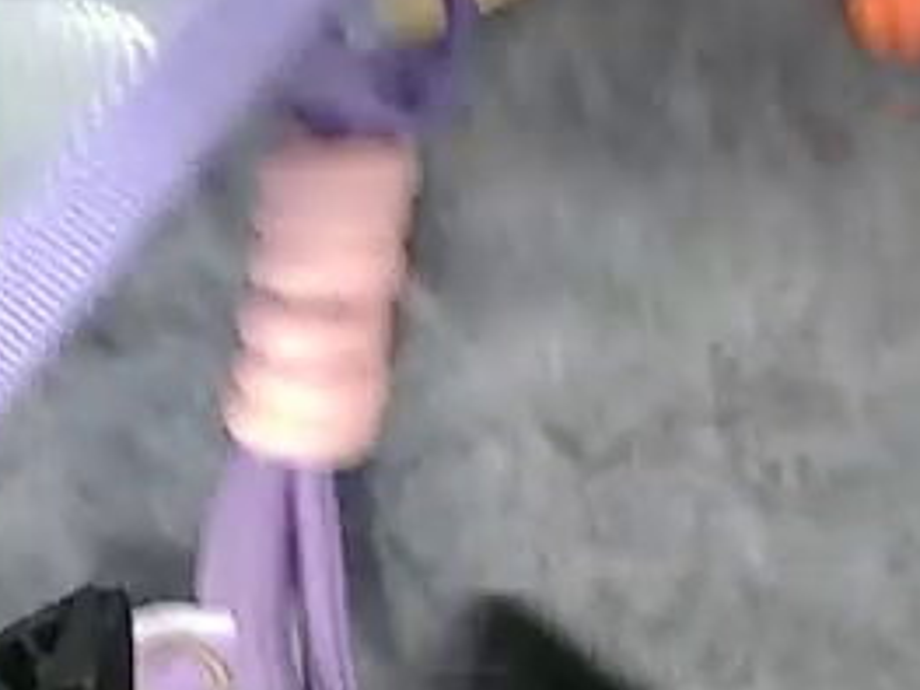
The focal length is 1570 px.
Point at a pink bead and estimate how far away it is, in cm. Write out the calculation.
Location: (327, 299)
Edges: (294, 462), (347, 141)
Size in pixels = √((347 − 294)² + (462 − 141)²) = 325 px
Physical size ≈ 3.5 cm
Depth = focal length × physical size / size in pixels = 1570 × 3.5 / 325 = 16.9 cm
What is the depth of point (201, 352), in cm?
17.8
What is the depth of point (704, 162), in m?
0.168
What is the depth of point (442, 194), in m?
0.172
